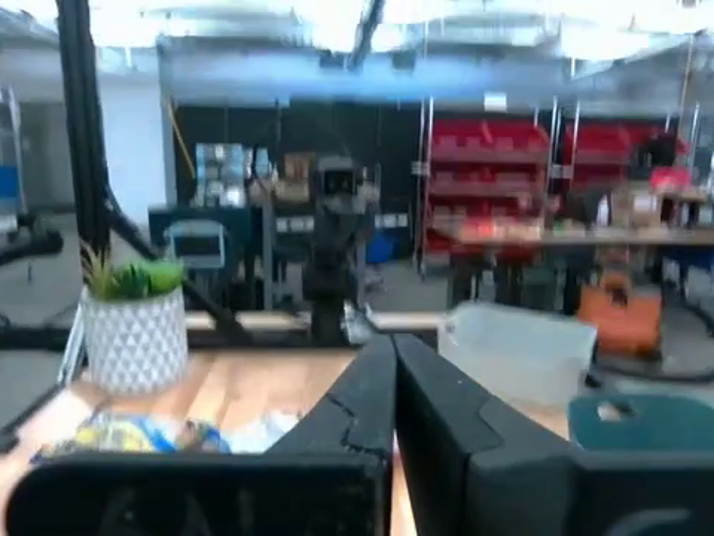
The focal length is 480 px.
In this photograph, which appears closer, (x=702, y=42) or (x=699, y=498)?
(x=699, y=498)

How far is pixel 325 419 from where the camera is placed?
2.61 inches

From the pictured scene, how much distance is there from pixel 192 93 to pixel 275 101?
0.850m

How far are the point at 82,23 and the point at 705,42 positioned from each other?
5799mm

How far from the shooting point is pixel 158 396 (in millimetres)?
589

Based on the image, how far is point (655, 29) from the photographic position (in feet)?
15.007

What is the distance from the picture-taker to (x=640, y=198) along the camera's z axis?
340.3cm

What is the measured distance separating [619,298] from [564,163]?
2.067 meters

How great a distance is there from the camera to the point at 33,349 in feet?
2.416

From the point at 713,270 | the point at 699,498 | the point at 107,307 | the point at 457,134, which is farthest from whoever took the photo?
the point at 457,134

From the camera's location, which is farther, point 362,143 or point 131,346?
point 362,143

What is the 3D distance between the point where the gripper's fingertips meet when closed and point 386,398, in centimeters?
3.6

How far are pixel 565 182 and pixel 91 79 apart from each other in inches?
177.61

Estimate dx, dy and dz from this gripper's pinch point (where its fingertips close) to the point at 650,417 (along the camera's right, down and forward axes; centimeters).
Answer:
(28.2, 12.8, 36.9)

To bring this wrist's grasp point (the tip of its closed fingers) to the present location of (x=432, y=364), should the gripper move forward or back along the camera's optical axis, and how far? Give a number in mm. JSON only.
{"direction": "back", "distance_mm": 22}

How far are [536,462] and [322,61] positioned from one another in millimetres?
5165

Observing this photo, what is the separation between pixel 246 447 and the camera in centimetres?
42.3

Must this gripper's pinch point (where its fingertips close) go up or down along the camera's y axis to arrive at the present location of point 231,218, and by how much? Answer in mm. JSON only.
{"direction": "up", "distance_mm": 301}

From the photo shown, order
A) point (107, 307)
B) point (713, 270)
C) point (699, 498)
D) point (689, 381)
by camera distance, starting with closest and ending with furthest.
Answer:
point (699, 498)
point (107, 307)
point (689, 381)
point (713, 270)

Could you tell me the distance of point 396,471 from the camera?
456 mm

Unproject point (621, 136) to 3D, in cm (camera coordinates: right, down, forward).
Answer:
(241.4, -120.6, 446.5)

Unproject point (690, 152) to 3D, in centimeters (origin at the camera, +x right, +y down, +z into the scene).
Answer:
(299.8, -103.7, 439.4)

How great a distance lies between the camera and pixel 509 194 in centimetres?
436.4

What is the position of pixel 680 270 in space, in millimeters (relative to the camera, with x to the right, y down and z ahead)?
(2344, 16, 3544)

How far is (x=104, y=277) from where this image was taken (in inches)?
23.38

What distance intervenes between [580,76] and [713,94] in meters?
1.239

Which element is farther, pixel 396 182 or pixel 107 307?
pixel 396 182
